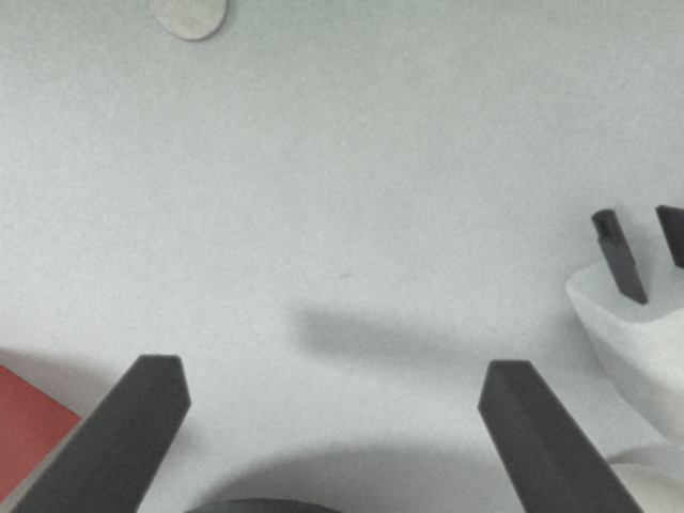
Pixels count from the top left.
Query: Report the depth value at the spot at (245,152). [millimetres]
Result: 84 mm
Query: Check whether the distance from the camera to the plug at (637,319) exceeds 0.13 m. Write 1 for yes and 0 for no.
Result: 0
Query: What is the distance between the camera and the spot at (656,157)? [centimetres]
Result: 8.2 cm
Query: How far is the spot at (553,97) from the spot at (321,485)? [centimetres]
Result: 14.7 cm
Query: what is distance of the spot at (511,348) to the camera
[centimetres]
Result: 10.2 cm
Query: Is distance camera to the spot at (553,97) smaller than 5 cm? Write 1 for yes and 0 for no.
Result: 0
